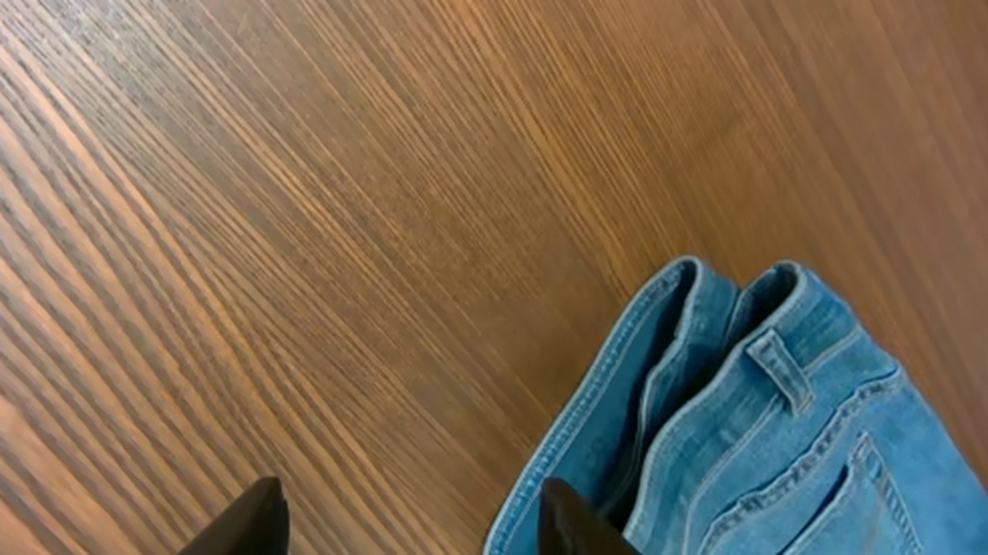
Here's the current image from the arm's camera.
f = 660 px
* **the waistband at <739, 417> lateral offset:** right by 0.133 metres
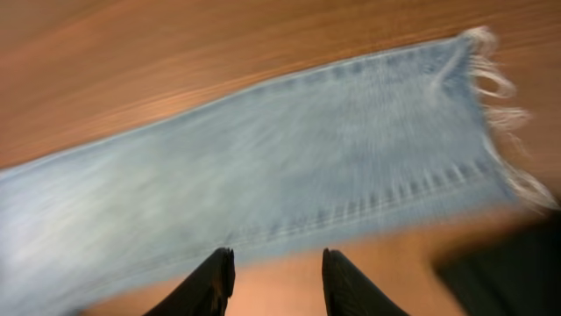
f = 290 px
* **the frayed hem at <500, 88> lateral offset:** right by 0.163 metres
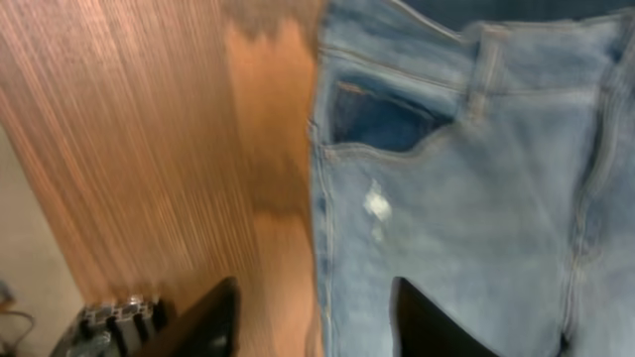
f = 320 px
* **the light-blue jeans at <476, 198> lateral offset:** right by 0.121 metres
